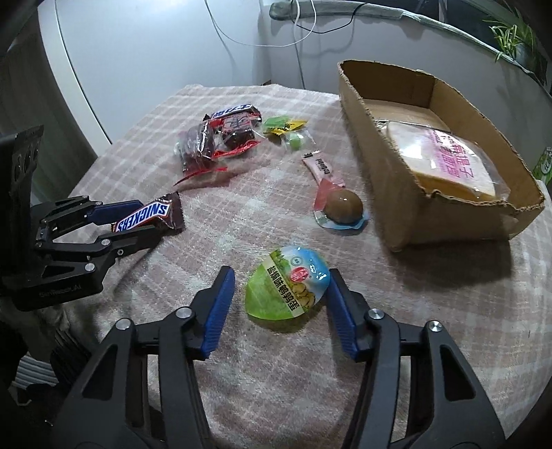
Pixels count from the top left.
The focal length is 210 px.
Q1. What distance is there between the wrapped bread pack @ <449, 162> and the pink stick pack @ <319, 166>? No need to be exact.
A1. 11 cm

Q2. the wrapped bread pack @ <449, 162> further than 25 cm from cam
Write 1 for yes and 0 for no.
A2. 0

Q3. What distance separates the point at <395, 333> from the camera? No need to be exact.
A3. 6 cm

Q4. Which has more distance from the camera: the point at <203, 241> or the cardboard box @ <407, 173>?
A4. The point at <203, 241>

